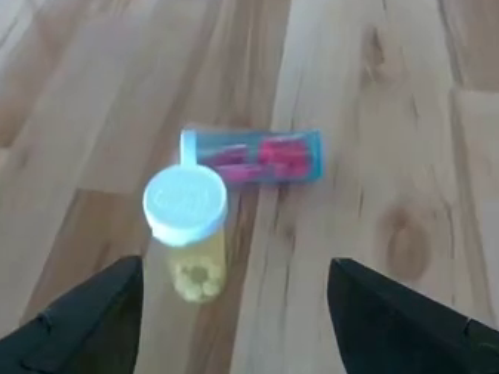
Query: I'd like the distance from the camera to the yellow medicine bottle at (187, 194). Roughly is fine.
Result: roughly 0.15 m
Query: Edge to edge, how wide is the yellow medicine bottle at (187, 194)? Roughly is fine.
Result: roughly 0.02 m
